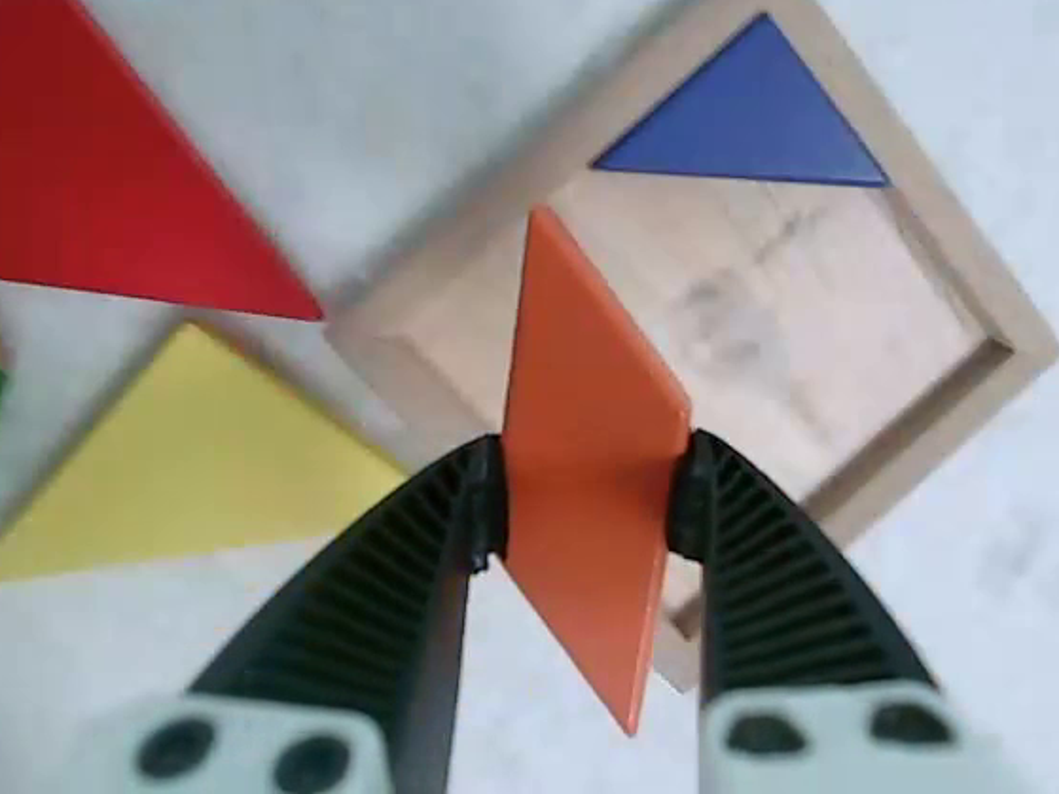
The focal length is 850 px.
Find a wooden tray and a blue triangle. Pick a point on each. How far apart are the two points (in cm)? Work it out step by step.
Wooden tray: pixel (921, 190), depth ≈ 19.5 cm
Blue triangle: pixel (751, 120), depth ≈ 18.2 cm
Gap across the image ≈ 4.3 cm
Depth gap = 19.5 − 18.2 = 1.3 cm
Distance = √(gap across the image² + depth gap²) = √(4.3² + 1.3²) = 4.5 cm
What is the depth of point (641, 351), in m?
0.116
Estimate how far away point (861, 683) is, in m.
0.081
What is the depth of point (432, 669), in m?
0.090
